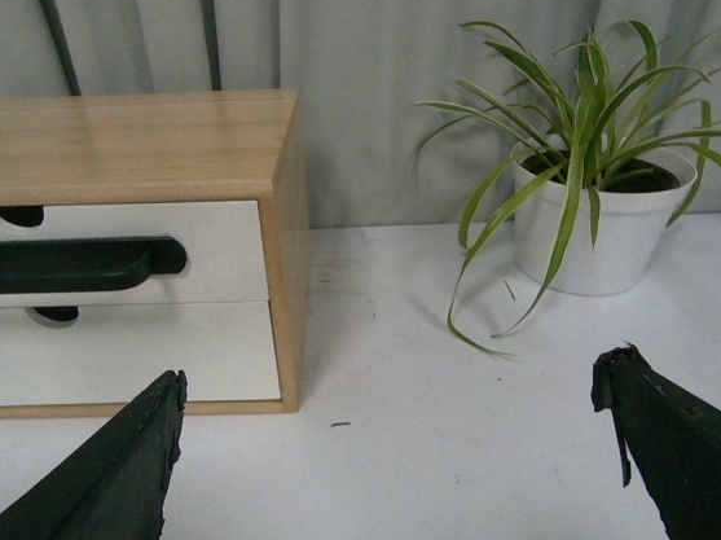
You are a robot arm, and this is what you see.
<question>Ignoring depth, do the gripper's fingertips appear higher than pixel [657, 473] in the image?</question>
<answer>yes</answer>
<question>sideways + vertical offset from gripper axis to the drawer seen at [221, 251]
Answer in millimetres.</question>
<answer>left 82 mm, down 100 mm</answer>
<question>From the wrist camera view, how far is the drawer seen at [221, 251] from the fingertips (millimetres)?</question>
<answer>~260 mm</answer>
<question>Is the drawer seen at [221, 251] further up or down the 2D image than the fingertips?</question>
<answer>up</answer>
